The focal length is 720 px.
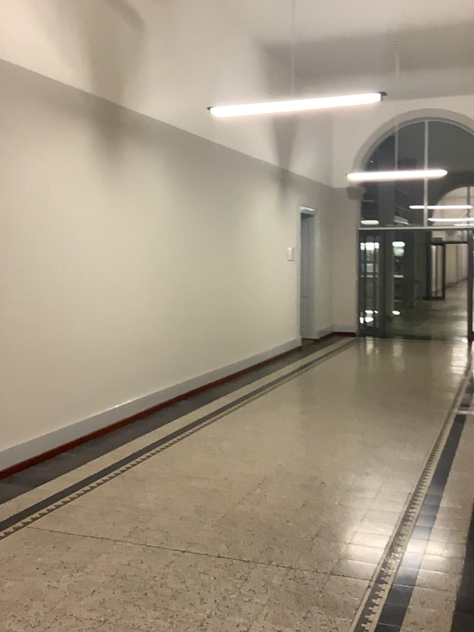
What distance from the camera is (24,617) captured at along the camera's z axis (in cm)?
321

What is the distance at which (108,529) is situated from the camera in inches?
165

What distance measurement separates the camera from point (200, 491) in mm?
4823

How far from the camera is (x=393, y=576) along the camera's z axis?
3574mm

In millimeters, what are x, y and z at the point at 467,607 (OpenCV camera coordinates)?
(1014, 1276, 3244)

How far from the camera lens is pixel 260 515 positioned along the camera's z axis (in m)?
4.39

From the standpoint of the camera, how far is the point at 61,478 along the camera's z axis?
16.7 feet

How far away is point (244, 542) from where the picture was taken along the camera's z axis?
3991 millimetres

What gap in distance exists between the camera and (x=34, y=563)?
148 inches

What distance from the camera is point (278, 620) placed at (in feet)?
10.4

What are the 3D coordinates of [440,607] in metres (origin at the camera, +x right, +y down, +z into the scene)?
(0.90, 1.28, 3.27)
